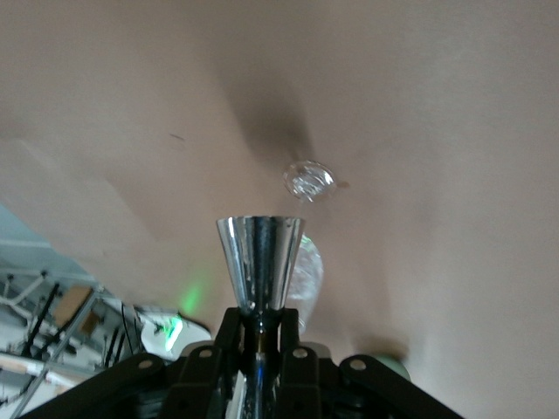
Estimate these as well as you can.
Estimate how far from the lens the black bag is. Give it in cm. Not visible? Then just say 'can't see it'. can't see it
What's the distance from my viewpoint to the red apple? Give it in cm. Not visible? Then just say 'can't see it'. can't see it
Compare the surface at (476, 202) with the metal cup: which one is closer to the camera? Not visible? Then just say 'can't see it'. The metal cup is closest.
